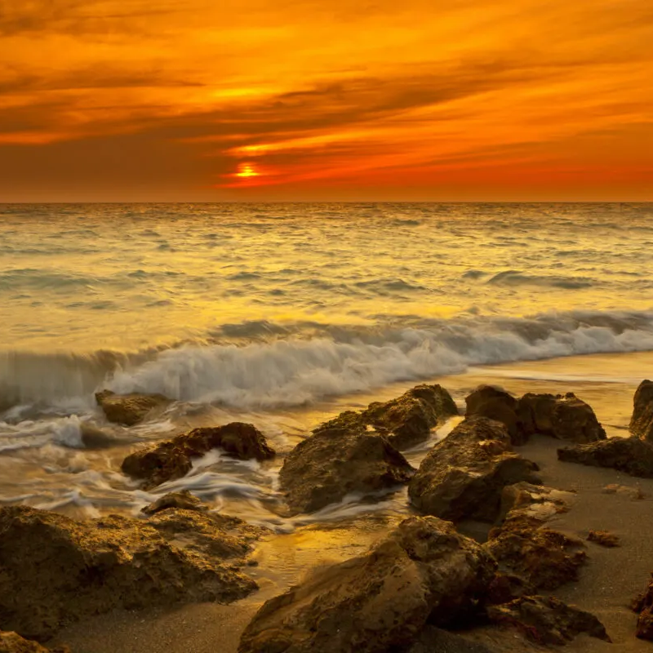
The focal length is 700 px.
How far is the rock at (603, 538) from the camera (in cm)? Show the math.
Opposite edges: (587, 533), (620, 544)
Actual size ≈ 17.7 cm
Size in pixels = sqrt((620 - 587)^2 + (544 - 533)^2) = 35 px
Depth = focal length * actual size / size in pixels = 700 * 17.7 / 35 = 354.0 cm
